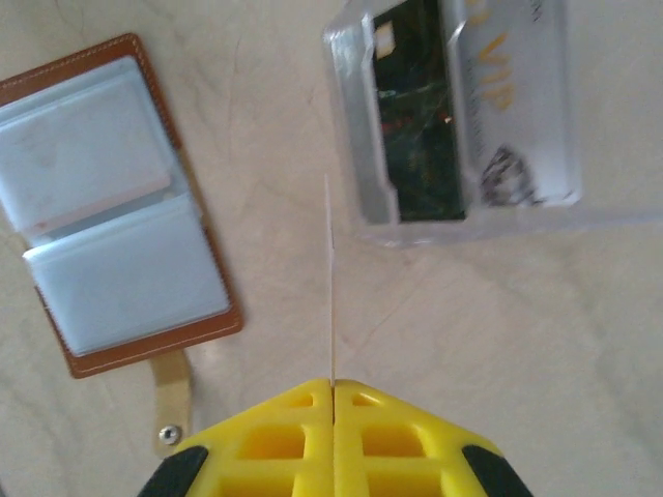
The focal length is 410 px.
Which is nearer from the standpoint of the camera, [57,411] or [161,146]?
[161,146]

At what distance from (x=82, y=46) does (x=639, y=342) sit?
327mm

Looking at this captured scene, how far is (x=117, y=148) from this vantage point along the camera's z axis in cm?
20.1

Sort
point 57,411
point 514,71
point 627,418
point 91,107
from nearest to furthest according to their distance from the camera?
point 514,71, point 91,107, point 627,418, point 57,411

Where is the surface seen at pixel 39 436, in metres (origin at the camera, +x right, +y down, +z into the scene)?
(-0.175, 0.114, 0.247)

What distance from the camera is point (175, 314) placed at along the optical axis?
0.709ft

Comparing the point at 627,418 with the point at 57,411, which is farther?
the point at 57,411

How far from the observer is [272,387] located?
231 mm

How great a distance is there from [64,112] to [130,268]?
0.272 ft

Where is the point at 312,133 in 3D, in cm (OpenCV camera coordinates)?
(-0.7, -5.9, 20.4)

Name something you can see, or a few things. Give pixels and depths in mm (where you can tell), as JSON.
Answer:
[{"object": "dark card", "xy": [420, 135], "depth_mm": 167}, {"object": "clear tray", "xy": [363, 124]}, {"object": "pale card marked VIP", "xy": [513, 104], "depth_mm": 153}, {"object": "holder", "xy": [155, 349], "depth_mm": 223}]

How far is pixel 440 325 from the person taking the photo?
0.22 metres

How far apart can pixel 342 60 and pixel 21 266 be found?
20.8 centimetres

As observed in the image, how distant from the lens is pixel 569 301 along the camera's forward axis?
0.21 metres

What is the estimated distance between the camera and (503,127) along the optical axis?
0.16m

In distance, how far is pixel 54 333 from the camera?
232 millimetres

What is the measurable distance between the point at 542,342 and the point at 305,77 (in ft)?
0.61

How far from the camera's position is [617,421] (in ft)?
0.73
